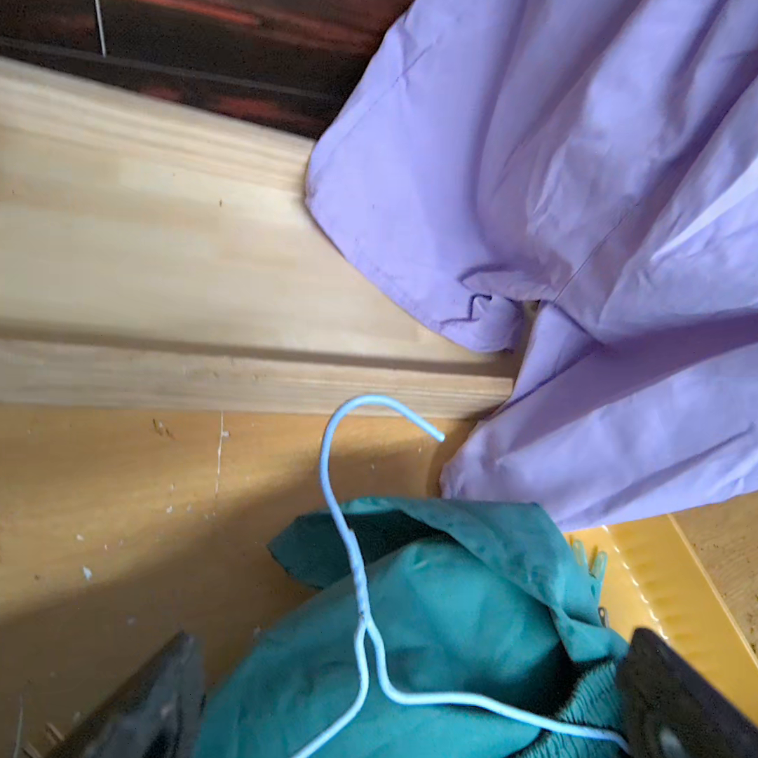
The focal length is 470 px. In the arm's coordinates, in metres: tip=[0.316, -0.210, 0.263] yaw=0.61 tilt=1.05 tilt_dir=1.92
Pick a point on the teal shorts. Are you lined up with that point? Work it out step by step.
Teal shorts: pixel (477, 595)
Going straight down, the gripper lands at: (274, 667)
Error right in the picture ≈ 0.095 m
Error up in the picture ≈ 0.030 m
Picture right, in the arm's axes = (cos(yaw), sin(yaw)) = (cos(0.61), sin(0.61)) = (0.820, 0.573)
Picture up, in the arm's axes = (-sin(yaw), cos(yaw)) = (-0.573, 0.820)
Move = error right × picture right + error up × picture up = 0.095 × (0.820, 0.573) + 0.030 × (-0.573, 0.820) = (0.061, 0.079) m
Goal = tip + move = (0.316, -0.210) + (0.061, 0.079) = (0.377, -0.131) m
Length of the move = √(0.061² + 0.079²) = 0.100 m
Lined up (within 0.02 m)? 0.100 ≥ 0.02, so no
